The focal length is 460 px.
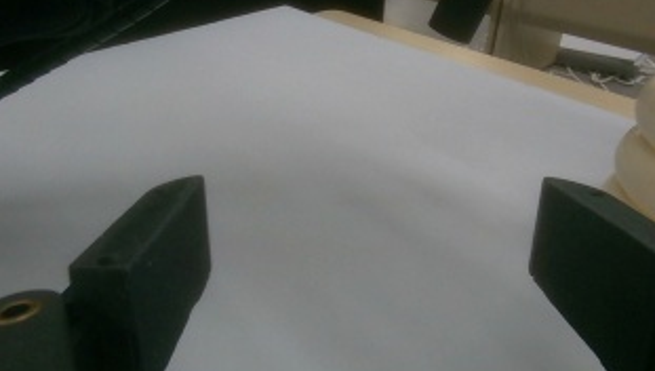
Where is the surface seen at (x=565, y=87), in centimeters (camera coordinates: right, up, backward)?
(25.3, 10.4, -48.2)

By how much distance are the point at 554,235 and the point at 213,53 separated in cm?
49.1

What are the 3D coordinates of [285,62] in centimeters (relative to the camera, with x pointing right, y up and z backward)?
(-4.6, 13.6, -50.0)

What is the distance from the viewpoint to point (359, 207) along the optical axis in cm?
30.2

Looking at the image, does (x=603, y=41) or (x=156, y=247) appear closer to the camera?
(x=156, y=247)

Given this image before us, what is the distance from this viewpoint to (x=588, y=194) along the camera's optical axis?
3.64 inches

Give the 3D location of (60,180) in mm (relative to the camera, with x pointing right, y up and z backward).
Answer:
(-192, 4, -327)

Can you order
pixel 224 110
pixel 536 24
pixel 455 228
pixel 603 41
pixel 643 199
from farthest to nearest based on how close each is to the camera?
pixel 536 24, pixel 603 41, pixel 224 110, pixel 455 228, pixel 643 199

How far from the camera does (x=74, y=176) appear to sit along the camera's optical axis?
33.0 centimetres

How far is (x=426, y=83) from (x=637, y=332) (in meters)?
0.403

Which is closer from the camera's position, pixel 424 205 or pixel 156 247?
pixel 156 247

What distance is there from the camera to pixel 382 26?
63.1 cm

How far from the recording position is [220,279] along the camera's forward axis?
0.253 metres

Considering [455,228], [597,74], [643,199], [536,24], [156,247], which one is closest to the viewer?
[156,247]

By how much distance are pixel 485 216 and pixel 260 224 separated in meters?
0.143

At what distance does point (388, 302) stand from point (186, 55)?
397 millimetres

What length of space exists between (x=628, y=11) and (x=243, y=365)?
152.3 cm

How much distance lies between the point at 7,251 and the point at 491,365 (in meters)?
0.273

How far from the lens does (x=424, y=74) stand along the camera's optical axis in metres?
0.470

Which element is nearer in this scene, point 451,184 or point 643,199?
point 643,199

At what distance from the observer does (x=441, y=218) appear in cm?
29.2

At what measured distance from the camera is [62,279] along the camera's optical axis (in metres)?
0.252

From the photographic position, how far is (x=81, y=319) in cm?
6.5
